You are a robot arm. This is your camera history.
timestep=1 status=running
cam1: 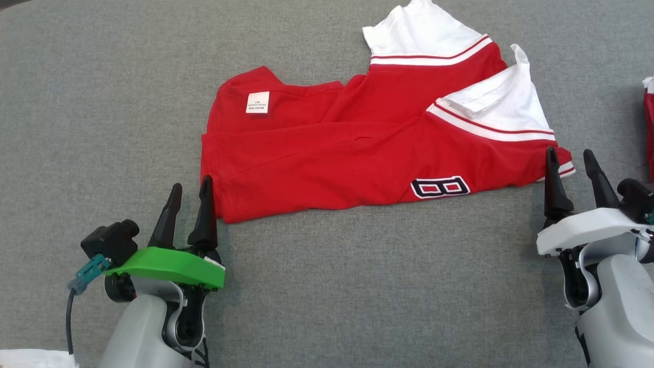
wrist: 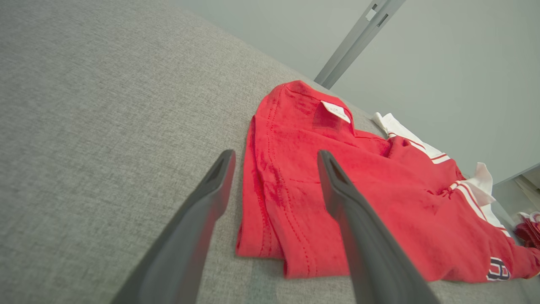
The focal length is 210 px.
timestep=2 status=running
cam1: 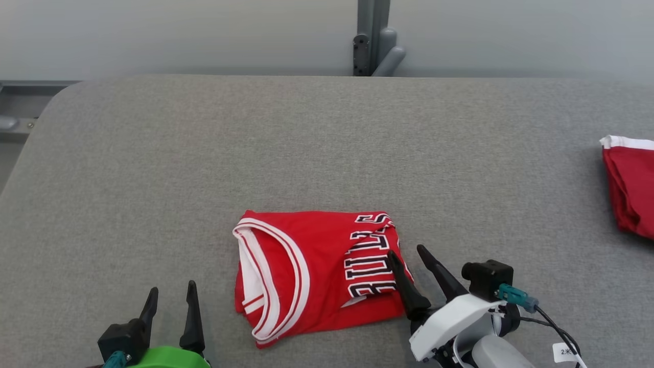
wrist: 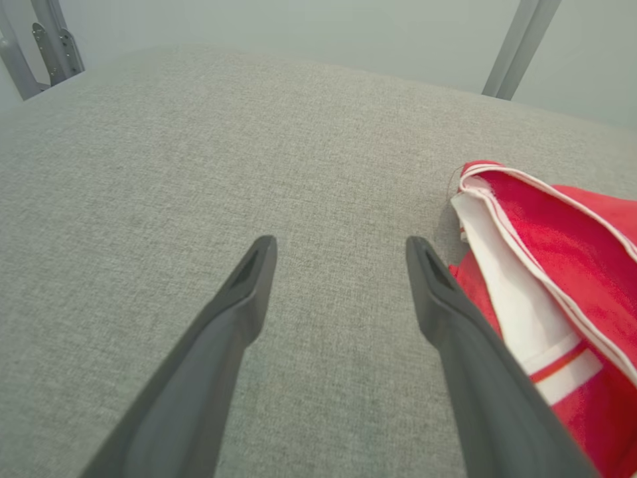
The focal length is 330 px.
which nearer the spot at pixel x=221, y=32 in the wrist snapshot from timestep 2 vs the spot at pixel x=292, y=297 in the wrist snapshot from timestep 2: The spot at pixel x=292, y=297 in the wrist snapshot from timestep 2
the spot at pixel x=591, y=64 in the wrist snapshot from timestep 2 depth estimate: 567 mm
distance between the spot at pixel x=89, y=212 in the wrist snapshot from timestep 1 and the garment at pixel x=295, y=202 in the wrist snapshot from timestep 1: 112 mm
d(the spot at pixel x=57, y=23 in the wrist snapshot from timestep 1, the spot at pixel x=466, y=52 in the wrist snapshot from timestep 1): 805 mm
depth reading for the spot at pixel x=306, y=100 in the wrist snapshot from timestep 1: 211 mm
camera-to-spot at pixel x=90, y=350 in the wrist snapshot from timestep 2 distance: 136 mm
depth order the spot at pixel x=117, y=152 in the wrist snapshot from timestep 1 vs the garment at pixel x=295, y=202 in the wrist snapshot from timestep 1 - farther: The garment at pixel x=295, y=202 in the wrist snapshot from timestep 1
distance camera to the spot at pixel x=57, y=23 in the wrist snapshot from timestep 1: 143 mm
